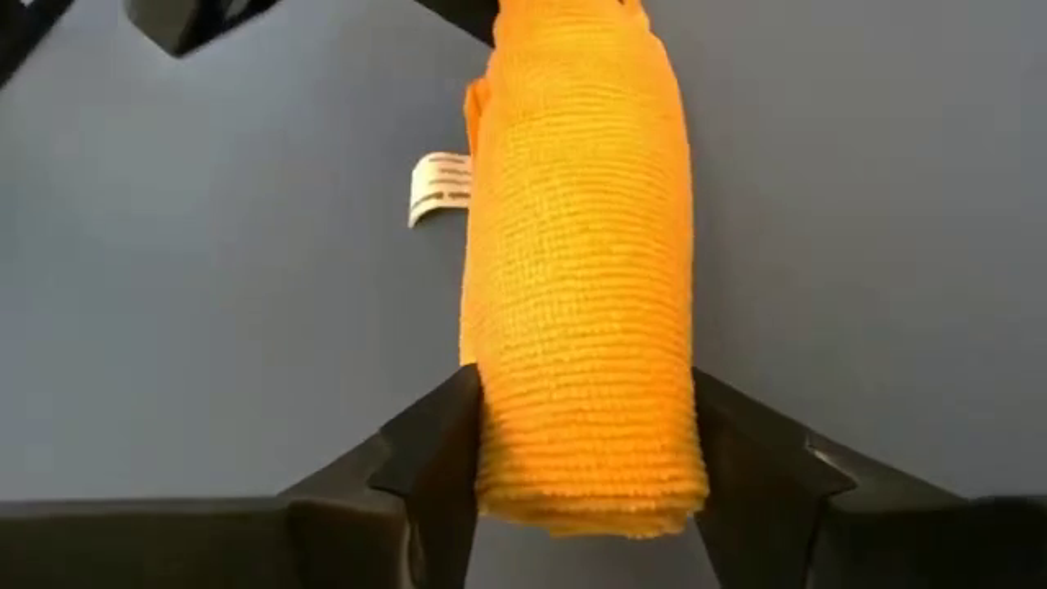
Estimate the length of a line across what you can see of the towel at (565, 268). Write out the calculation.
Real span ≈ 4.7 cm
Edge pixels: (466, 274), (691, 262)
Span in the image = √((691 − 466)² + (274 − 262)²) = 225 px
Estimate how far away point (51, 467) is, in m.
0.178
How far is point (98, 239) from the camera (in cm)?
22.1
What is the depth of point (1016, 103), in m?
0.115
